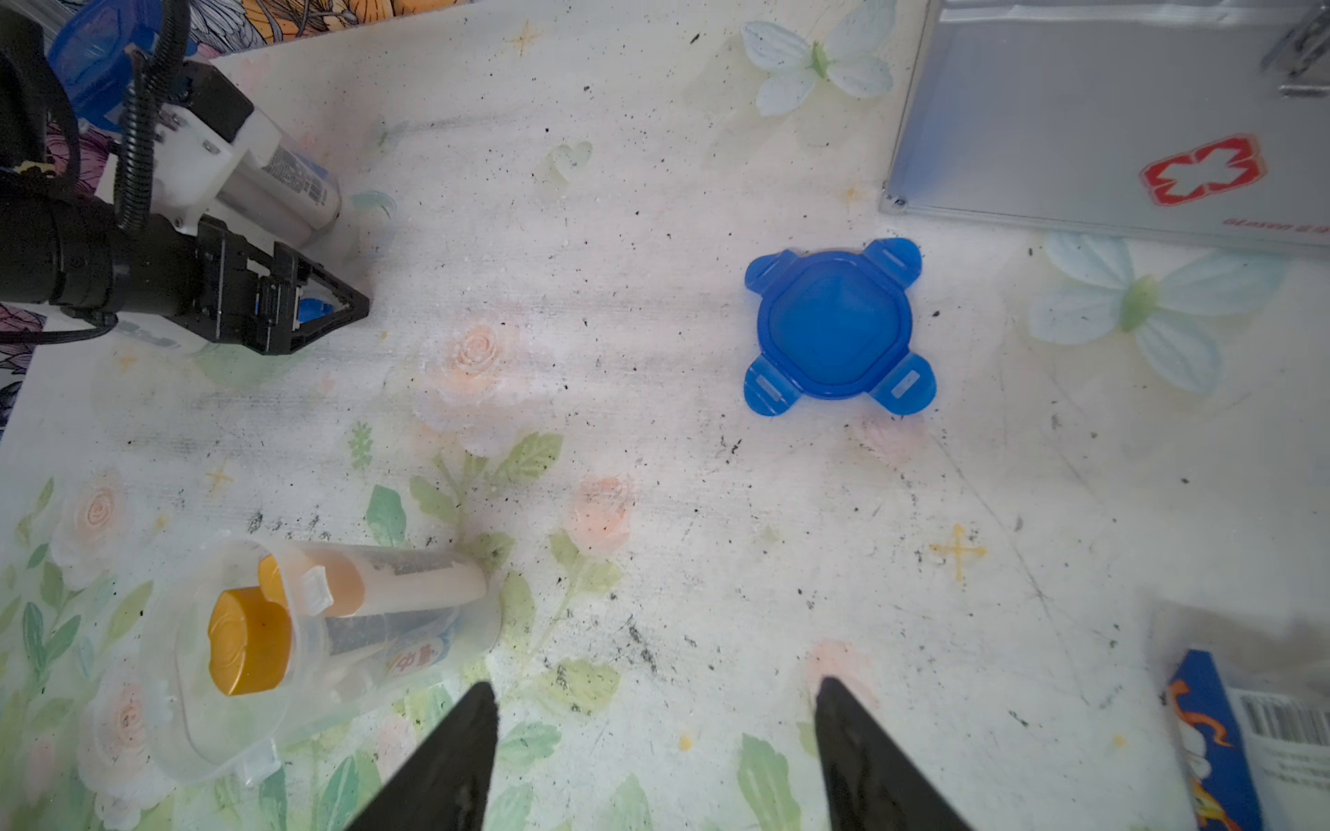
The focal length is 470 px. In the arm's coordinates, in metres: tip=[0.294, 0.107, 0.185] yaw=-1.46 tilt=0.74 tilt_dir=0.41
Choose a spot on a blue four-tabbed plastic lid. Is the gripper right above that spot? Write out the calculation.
Blue four-tabbed plastic lid: at (839, 329)
Where the gripper would land: (735, 608)
Error right in the image ≈ 0.065 m
Error up in the image ≈ 0.149 m
Image right, in the arm's axes = (cos(yaw), sin(yaw)) = (cos(-1.46), sin(-1.46)) = (0.111, -0.994)
Image up, in the arm's axes = (-sin(yaw), cos(yaw)) = (0.994, 0.111)
Move = error right × image right + error up × image up = 0.065 × (0.111, -0.994) + 0.149 × (0.994, 0.111) = (0.155, -0.048) m
Goal = tip + move = (0.294, 0.107) + (0.155, -0.048) = (0.449, 0.059) m
Length of the move = √(0.155² + (-0.048)²) = 0.162 m
Lined up (within 0.02 m)? 0.162 ≥ 0.02, so no
